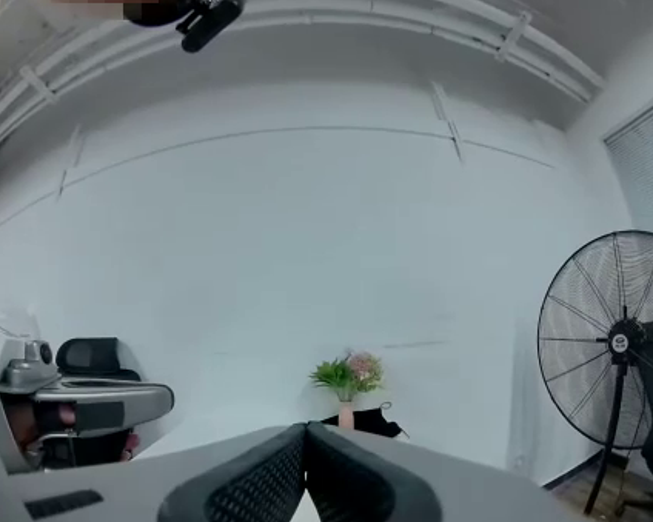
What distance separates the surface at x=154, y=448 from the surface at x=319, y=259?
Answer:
37.0 in.
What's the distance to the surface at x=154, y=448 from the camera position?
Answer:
19.5 in.
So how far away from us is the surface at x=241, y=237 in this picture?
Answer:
37.8 in.
